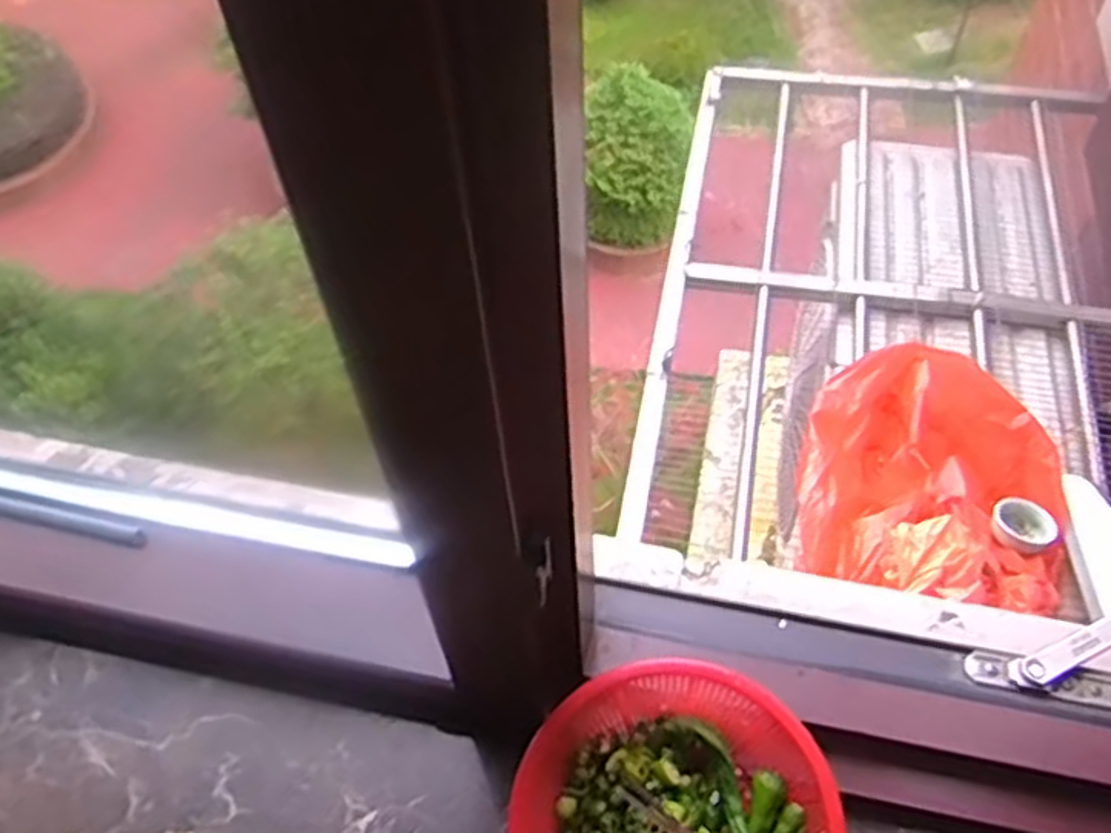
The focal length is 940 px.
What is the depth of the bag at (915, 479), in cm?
93.8
